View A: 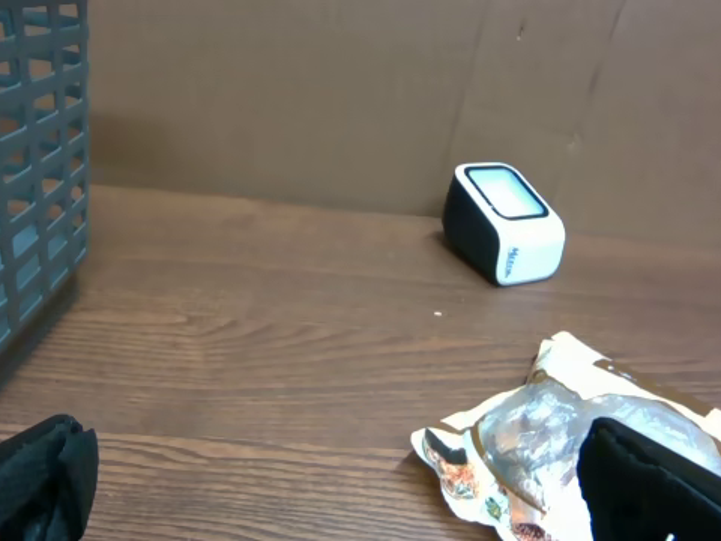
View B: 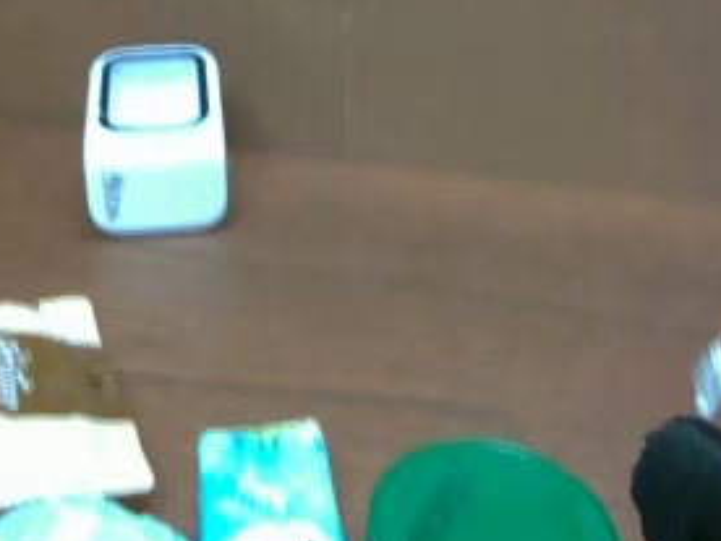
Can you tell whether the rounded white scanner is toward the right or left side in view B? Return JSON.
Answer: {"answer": "left"}
